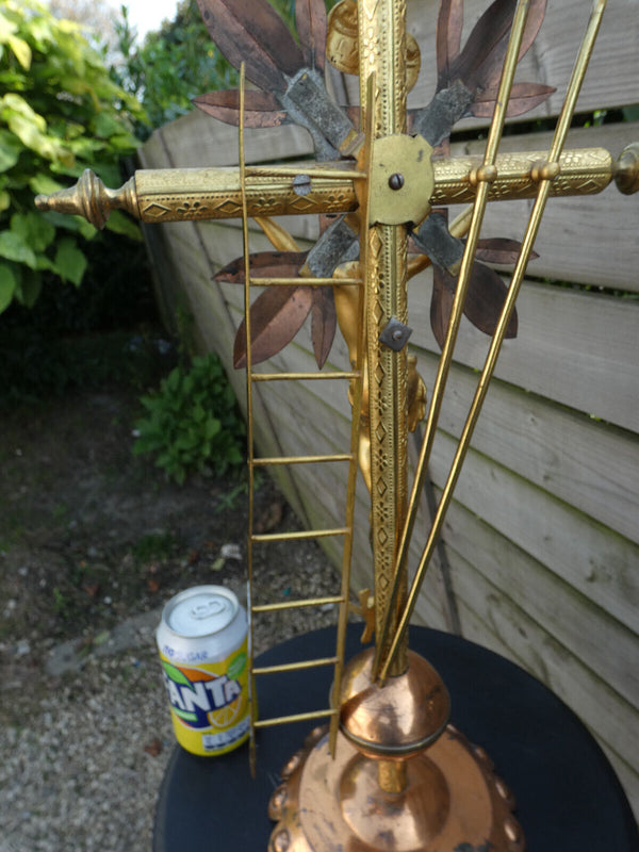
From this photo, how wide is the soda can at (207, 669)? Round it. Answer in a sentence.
I'd say 6 centimeters.

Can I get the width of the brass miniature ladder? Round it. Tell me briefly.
Approximately 6 centimeters.

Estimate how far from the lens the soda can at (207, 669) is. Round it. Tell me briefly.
69 centimeters, roughly.

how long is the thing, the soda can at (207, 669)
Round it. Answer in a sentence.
That's around 13 centimeters.

